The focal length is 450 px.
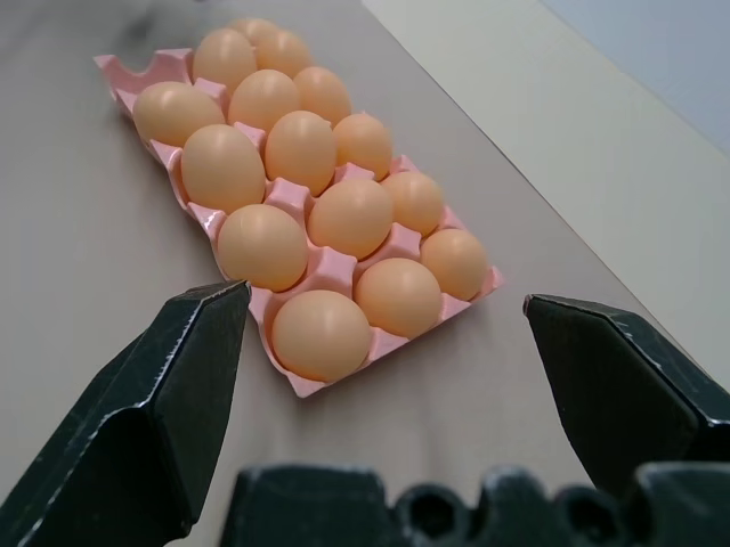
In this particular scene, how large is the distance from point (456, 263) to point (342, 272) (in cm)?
6.4

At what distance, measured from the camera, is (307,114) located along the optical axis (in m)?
0.249

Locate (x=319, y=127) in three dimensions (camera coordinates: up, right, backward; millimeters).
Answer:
(80, -21, -247)

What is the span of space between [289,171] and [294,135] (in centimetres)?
2.0

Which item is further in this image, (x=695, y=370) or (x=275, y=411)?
(x=275, y=411)

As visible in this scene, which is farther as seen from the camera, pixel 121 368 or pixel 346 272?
pixel 346 272

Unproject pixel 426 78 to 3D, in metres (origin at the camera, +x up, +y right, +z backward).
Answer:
(0.190, 0.065, -0.439)

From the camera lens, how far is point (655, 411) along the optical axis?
2.46 inches

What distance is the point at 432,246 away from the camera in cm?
24.3

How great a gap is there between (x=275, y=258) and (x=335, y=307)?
38mm

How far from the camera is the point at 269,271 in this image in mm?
204

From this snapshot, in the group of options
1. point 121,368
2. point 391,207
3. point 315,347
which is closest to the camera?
point 121,368

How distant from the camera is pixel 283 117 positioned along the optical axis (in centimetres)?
24.9

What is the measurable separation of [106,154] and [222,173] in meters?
0.091

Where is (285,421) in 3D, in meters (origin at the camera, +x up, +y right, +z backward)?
(-0.065, -0.032, -0.195)

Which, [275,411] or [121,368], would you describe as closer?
[121,368]

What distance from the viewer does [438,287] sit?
222mm

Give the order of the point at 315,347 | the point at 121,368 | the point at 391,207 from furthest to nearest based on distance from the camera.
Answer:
the point at 391,207, the point at 315,347, the point at 121,368

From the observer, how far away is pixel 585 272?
0.328m

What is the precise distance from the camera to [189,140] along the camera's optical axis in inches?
8.62

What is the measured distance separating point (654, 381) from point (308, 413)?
159 millimetres

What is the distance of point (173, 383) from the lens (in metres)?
0.061

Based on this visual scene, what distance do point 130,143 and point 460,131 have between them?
264 mm
